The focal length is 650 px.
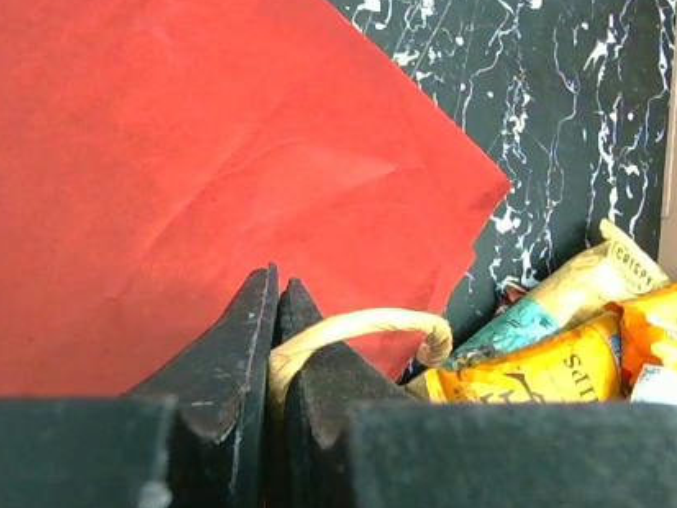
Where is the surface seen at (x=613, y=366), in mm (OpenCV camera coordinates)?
(185, 75, 455)

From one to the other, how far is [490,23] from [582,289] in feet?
0.716

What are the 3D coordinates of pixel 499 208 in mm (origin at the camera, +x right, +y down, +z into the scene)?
(124, -36, 512)

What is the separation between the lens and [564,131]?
0.546 metres

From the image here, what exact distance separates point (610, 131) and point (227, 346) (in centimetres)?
54.9

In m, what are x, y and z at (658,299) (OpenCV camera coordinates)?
(0.230, 0.032, 0.485)

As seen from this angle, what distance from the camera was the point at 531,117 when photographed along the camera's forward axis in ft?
1.739

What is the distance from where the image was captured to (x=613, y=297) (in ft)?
1.642

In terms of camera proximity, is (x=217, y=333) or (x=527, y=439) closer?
(x=527, y=439)

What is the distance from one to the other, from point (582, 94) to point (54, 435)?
0.587 m

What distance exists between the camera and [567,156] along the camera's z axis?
548 mm

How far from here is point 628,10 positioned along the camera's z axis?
1.906 ft

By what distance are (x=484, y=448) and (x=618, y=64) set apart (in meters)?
0.618

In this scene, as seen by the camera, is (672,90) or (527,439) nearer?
(527,439)

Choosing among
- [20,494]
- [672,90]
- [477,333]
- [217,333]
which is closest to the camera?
[20,494]

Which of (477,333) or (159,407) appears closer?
(159,407)

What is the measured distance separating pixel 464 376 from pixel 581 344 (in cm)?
8.9

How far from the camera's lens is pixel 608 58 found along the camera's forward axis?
1.870 feet

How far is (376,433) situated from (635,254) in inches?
21.37

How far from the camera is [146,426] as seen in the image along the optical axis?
36mm

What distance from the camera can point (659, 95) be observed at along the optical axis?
59.9cm

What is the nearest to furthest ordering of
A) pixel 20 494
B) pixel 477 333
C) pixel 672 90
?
pixel 20 494 → pixel 477 333 → pixel 672 90

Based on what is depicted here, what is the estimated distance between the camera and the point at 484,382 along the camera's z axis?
1.379ft
